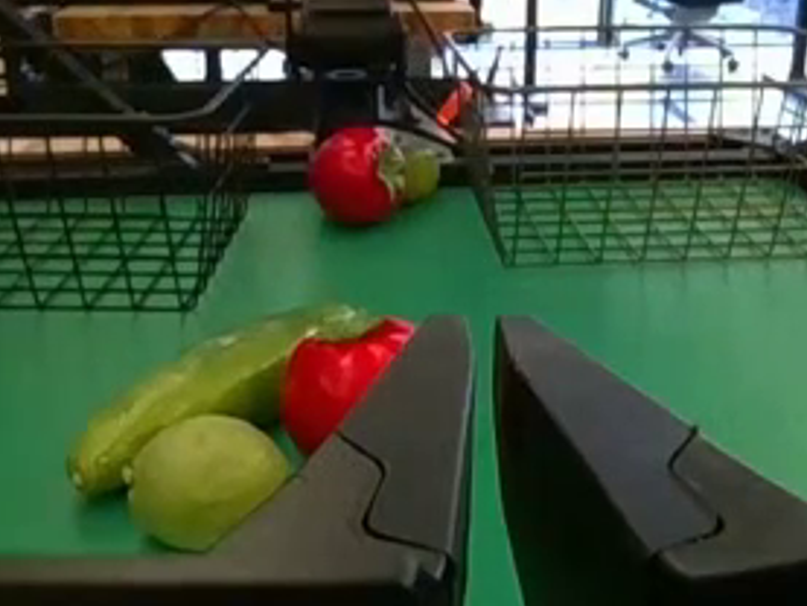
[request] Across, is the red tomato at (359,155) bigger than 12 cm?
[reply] no
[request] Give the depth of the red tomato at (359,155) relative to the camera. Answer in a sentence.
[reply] From the viewpoint of this photo, the red tomato at (359,155) is 0.687 m away.
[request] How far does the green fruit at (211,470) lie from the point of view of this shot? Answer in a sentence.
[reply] The distance between the lens and the green fruit at (211,470) is 0.354 m.
